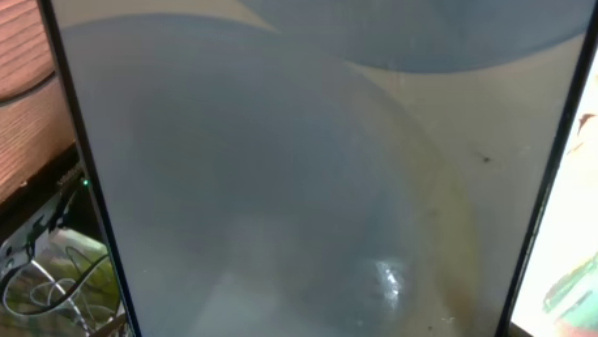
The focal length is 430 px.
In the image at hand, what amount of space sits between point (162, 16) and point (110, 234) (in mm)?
41

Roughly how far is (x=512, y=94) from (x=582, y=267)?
1271mm

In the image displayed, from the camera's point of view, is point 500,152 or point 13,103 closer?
point 500,152

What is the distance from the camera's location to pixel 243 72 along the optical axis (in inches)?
2.65

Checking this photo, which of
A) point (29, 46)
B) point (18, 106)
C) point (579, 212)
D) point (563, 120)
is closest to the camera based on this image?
point (563, 120)

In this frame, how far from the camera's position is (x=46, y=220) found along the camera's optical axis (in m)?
0.404

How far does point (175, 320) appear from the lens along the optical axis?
8.9cm

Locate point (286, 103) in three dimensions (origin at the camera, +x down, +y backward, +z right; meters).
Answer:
(-0.010, -0.069, -0.002)

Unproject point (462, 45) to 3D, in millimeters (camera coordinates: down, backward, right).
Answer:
(-18, -62, 24)

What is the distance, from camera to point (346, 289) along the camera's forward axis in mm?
82

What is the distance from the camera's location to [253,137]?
0.072 meters

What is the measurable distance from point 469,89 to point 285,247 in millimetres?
42

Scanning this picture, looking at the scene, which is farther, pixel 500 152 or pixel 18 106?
pixel 18 106

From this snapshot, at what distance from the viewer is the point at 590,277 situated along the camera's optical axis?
108.8 centimetres

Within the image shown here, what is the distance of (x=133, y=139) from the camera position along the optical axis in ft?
0.240

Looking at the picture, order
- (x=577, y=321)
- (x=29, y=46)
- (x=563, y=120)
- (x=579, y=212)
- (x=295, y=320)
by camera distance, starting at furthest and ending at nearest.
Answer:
(x=577, y=321), (x=579, y=212), (x=29, y=46), (x=295, y=320), (x=563, y=120)

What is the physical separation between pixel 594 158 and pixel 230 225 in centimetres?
103.3

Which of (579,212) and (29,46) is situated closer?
(29,46)

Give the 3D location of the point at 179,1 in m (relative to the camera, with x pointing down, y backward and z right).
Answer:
(-0.024, -0.064, -0.017)

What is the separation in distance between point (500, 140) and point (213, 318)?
0.065m

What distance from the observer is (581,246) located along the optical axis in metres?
1.030

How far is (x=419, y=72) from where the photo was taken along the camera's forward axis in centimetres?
6.5
